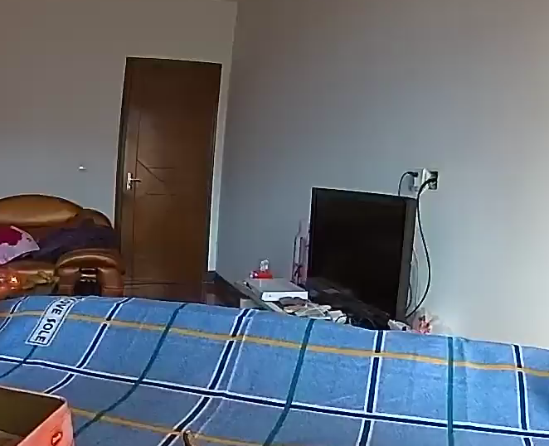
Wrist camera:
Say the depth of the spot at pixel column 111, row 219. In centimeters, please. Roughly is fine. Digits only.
436
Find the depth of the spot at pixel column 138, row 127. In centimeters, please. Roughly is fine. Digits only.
445
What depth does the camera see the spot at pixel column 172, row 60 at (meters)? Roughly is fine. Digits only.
4.48
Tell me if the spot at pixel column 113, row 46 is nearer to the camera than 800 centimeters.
yes
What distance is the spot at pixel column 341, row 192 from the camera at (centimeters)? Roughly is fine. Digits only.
215
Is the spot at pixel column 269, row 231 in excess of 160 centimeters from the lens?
yes
